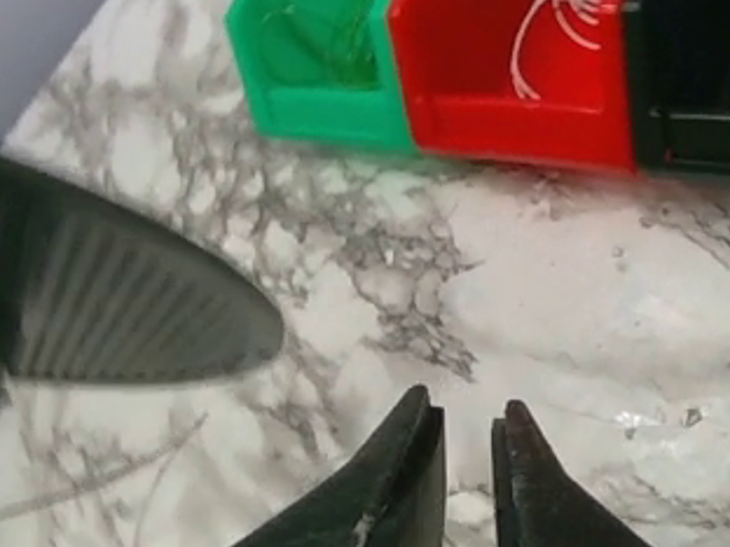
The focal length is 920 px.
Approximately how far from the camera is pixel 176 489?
0.494 metres

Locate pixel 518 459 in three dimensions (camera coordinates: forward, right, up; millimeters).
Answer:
(111, 19, -23)

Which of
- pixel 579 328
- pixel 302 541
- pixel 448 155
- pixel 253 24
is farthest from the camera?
pixel 253 24

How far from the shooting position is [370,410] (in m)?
0.432

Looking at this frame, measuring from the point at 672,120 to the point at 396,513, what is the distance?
276 mm

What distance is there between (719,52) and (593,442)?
168 millimetres

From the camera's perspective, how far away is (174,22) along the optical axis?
0.715 meters

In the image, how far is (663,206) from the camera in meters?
0.375

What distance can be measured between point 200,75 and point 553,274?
354 millimetres

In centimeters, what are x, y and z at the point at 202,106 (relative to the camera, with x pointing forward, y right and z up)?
(64.0, -10.6, 11.2)

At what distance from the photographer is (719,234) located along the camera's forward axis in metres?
0.352

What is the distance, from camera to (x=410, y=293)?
1.463 feet

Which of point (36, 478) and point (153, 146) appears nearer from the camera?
point (36, 478)

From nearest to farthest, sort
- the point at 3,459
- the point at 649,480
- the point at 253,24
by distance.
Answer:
the point at 649,480 → the point at 253,24 → the point at 3,459

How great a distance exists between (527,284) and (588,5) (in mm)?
145

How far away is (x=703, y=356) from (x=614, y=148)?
0.295 ft

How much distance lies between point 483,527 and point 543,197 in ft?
0.497

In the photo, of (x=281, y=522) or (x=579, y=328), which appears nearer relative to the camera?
(x=281, y=522)

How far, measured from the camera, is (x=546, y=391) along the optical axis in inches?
14.75

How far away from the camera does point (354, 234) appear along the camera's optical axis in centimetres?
49.0

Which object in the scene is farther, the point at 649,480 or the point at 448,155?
the point at 448,155

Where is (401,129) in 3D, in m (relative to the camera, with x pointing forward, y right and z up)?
(0.443, 0.018, 0.069)

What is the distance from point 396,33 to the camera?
1.368 feet
